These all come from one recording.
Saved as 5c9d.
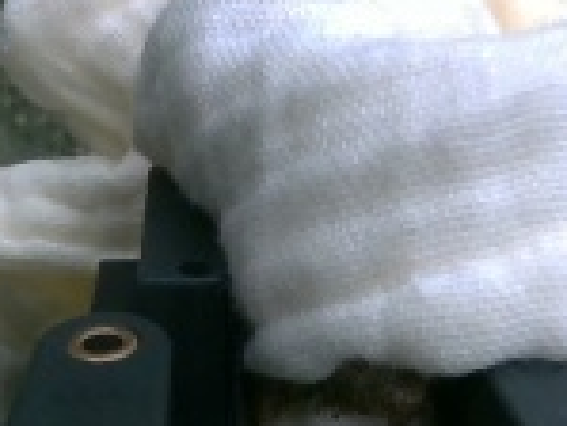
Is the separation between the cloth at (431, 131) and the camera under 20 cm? yes
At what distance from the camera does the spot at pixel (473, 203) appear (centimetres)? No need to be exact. 7
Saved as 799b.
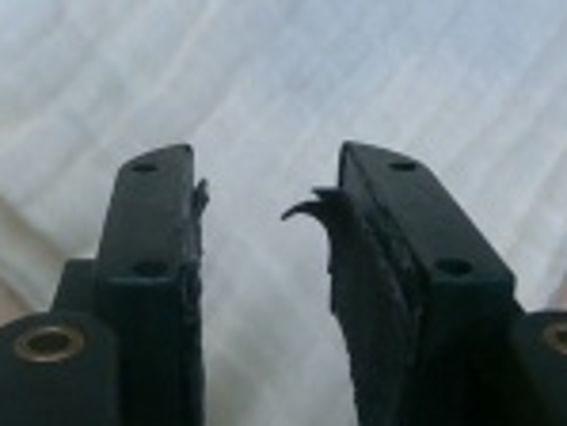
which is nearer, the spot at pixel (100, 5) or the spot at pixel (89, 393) spot at pixel (89, 393)
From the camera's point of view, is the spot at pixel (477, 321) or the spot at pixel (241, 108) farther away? spot at pixel (241, 108)
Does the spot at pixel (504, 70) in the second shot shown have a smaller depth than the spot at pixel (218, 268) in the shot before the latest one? no
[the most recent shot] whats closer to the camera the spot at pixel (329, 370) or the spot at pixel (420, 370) spot at pixel (420, 370)
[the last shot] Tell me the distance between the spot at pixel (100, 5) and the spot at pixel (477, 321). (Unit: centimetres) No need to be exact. 11
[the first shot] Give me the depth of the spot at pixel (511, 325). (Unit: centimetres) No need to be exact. 7
